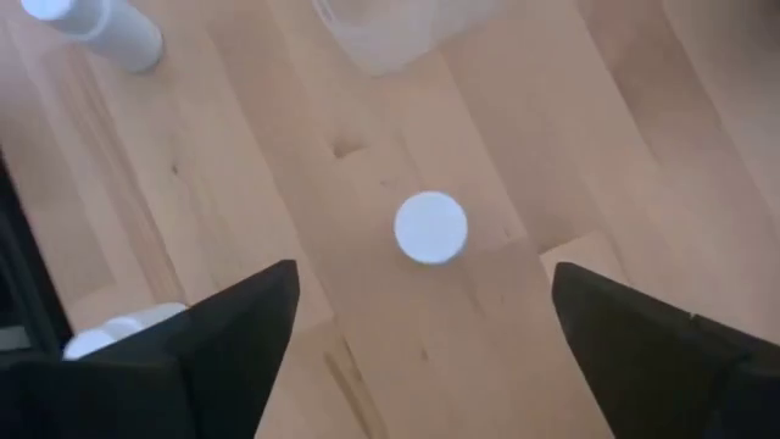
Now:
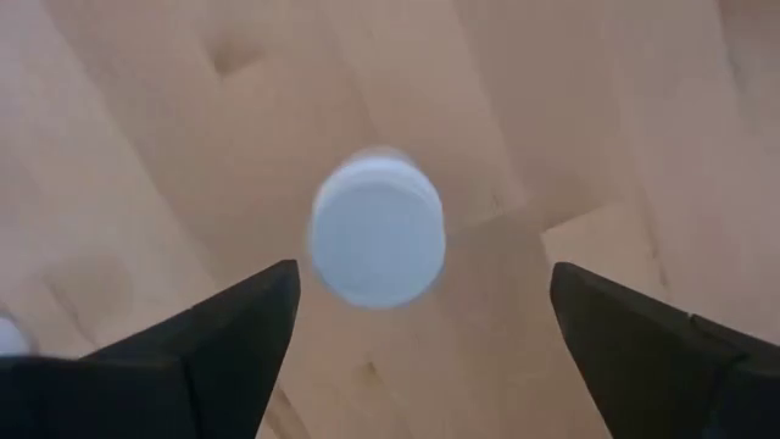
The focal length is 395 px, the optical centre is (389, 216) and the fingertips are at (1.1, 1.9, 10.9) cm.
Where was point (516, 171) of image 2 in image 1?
[517, 213]
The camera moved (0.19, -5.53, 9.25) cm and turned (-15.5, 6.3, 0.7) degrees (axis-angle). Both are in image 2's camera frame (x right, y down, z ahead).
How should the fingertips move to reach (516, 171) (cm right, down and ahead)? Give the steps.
In image 1: (517, 213)
Lens distortion: small
Corrected for the turn = (517, 213) rotated by (15.5, -6.3, -0.7) degrees = (474, 103)
Shift in y = 103 - 171 = -68 px
Pixels from centre = 103 - 216 = -113 px
Depth = (focal length × move down - pixels from centre × move ahead) / shift = (395 × (-5.53) - (-113) × 9.25) / (-68) = (-2184.35 - (-1045.25)) / (-68) = -1139.1 / (-68) = 16.8 cm
Right of the camera = (x - centre x) × depth / focal length = (516 - 389) × 16.8 / 395 = 5.4 cm
Down from the camera = (y - centre y) × depth / focal length = (171 - 216) × 16.8 / 395 = -1.9 cm
Offset = (right, down, depth) - fingertips = (5.4, -1.9, 16.8) - (1.1, 1.9, 10.9) = (4.3, -3.8, 5.9) cm
Between the fingers? no
